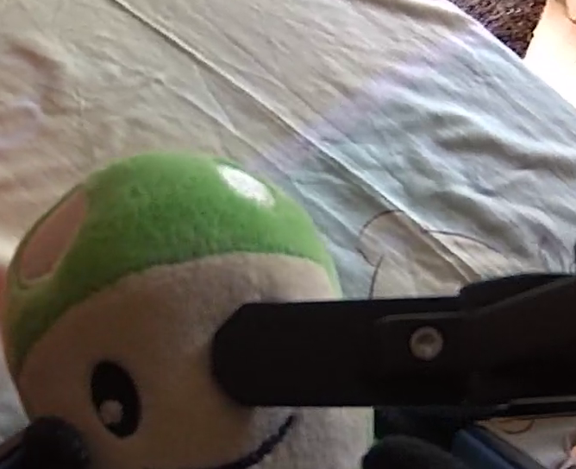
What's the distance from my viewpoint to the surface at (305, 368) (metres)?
About 0.108 m.
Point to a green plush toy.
(179, 307)
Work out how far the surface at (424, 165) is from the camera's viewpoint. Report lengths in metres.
About 0.336 m.
